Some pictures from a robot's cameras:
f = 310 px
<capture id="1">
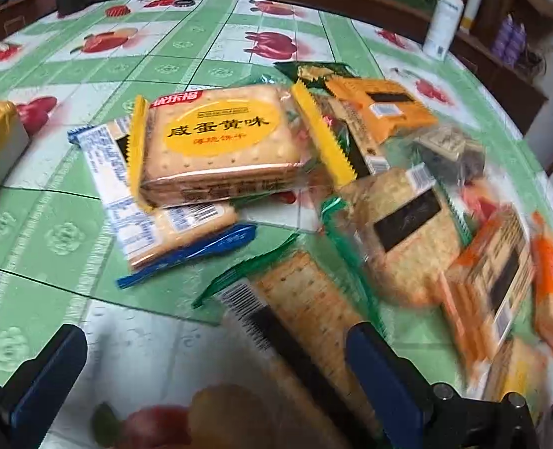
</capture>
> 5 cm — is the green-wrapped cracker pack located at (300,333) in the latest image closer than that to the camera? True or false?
false
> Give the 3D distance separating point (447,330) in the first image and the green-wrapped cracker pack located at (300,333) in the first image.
The distance is about 9.6 cm.
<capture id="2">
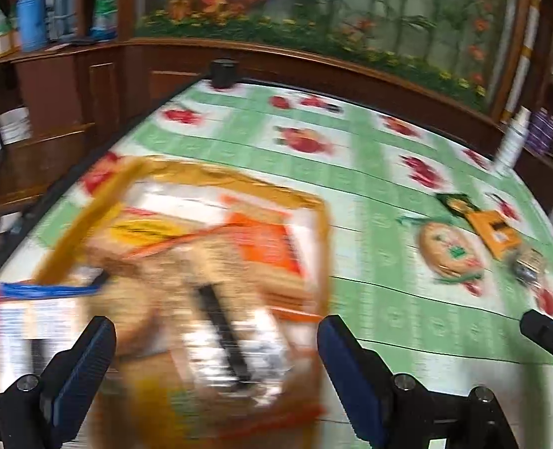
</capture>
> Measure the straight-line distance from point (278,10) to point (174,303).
About 130.2 cm, straight-line.
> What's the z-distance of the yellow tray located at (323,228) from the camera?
Somewhere near 25.5 cm.
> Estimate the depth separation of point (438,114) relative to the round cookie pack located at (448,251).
That's about 90.1 cm.
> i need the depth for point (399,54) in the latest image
The camera is 112.2 cm from point (399,54) in the latest image.
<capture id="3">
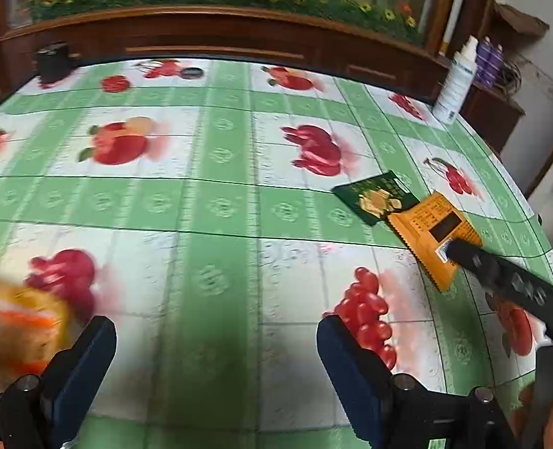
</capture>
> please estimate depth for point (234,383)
That's 15.4 cm.
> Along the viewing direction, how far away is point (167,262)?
Its depth is about 19.6 cm.
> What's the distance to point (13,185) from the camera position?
Around 20.7 cm.
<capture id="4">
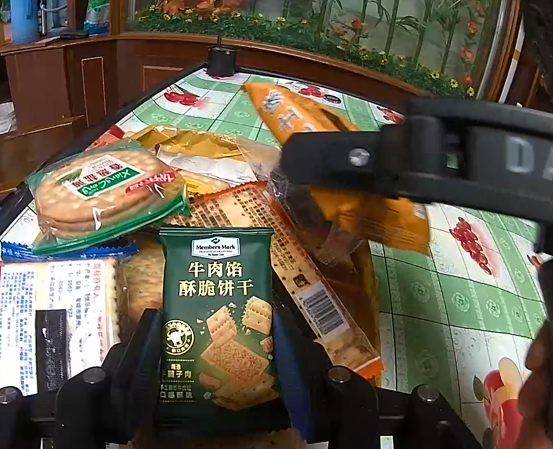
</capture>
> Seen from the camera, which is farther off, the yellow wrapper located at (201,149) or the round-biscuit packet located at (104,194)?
The yellow wrapper lies farther out.
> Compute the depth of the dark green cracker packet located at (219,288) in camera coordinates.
Depth: 11.7 cm.
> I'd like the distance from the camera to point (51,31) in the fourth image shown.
It's roughly 96.3 cm from the lens.
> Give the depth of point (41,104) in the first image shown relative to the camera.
Its depth is about 19.7 cm.
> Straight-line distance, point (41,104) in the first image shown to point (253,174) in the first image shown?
I'd say 22.2 cm.
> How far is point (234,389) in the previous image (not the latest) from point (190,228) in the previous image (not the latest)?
The distance is about 11.8 cm.
